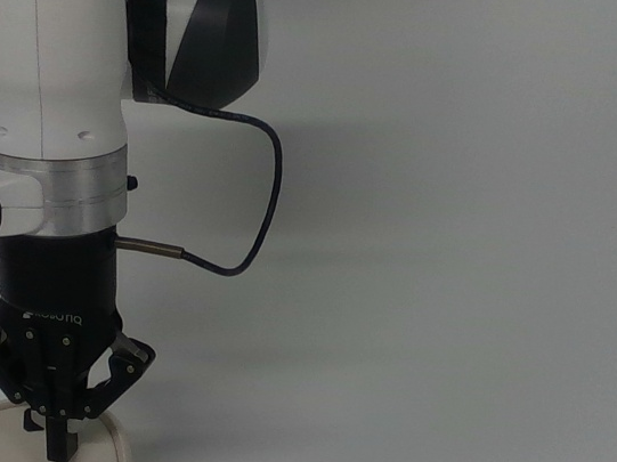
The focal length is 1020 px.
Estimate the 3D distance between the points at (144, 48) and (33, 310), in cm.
17.5
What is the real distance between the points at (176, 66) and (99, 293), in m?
0.150
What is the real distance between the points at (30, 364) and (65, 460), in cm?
7.8
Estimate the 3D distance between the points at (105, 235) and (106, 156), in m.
0.062
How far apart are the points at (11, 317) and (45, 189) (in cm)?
11.6
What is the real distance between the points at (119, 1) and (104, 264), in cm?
15.7
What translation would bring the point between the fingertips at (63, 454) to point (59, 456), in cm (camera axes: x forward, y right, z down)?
-1.3, 0.0, 0.0
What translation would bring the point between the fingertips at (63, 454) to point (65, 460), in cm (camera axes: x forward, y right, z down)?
-1.2, 0.4, 0.2
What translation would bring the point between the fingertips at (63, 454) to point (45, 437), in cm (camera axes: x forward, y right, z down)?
-1.1, -1.0, -1.3
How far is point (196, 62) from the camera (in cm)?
63.2
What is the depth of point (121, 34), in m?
0.570
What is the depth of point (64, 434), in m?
0.688
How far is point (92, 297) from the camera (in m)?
0.625
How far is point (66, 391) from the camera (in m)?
0.665
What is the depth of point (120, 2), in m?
0.562
